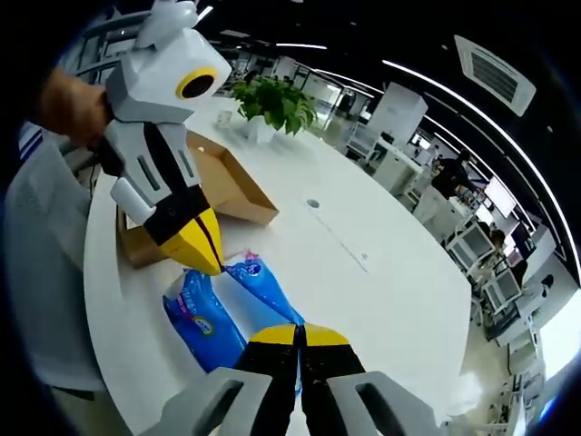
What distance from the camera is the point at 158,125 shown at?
0.299ft

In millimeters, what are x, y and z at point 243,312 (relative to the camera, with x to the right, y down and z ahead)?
(-38, 55, 122)

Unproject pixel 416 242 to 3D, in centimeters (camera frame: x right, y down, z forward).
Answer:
(46.5, 3.7, 66.2)

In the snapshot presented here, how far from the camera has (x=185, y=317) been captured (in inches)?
4.38

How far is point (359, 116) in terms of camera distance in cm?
482.1

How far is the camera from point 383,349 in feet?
0.99

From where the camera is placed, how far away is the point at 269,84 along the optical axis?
0.55 m

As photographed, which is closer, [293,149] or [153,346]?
[153,346]

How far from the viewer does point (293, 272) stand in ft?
1.19

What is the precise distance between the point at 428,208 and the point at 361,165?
144.5 cm

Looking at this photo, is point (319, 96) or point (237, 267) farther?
point (319, 96)

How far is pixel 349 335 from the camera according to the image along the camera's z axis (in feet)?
1.00

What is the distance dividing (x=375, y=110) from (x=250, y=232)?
5.83 m

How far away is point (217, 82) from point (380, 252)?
540 millimetres

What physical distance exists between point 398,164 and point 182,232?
10.601 feet

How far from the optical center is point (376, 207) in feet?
2.36

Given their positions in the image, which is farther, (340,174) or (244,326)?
(340,174)
